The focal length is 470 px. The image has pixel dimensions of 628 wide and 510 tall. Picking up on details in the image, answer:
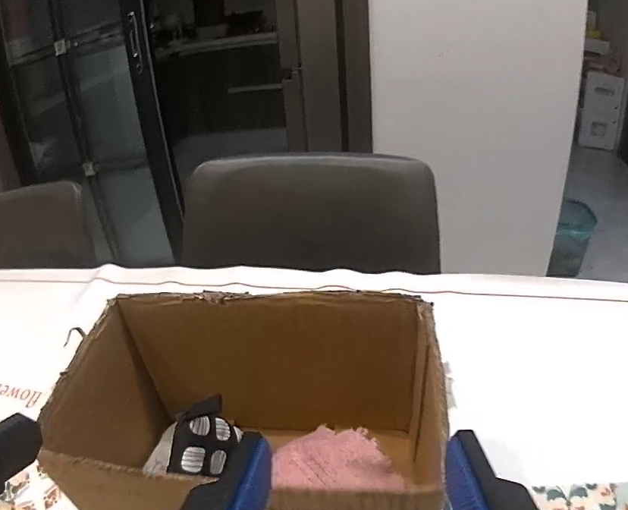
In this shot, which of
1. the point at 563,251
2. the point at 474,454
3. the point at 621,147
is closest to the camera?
the point at 474,454

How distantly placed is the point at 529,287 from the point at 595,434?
0.23m

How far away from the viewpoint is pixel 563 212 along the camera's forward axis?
1.64 m

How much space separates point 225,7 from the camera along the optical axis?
3286 millimetres

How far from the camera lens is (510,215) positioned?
53.82 inches

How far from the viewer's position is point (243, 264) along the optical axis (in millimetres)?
677

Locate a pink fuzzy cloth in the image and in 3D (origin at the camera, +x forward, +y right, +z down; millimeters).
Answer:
(328, 466), at (255, 7, 124)

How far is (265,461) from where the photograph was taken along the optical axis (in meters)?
0.11

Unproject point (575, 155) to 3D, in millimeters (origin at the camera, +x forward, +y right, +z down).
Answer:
(2883, 1807, -761)

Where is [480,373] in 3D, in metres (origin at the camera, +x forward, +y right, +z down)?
(0.425, 0.162, 0.114)

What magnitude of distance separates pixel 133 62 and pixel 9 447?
1.55 m

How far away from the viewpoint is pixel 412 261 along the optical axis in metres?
0.62

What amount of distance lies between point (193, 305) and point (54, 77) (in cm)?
164.8

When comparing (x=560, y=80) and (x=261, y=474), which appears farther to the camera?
(x=560, y=80)

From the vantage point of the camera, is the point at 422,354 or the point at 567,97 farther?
the point at 567,97

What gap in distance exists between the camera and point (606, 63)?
2790 mm

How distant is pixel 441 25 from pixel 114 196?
4.424 feet

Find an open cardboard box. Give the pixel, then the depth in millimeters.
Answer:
(274,352), 336 millimeters

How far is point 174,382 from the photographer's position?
368 millimetres
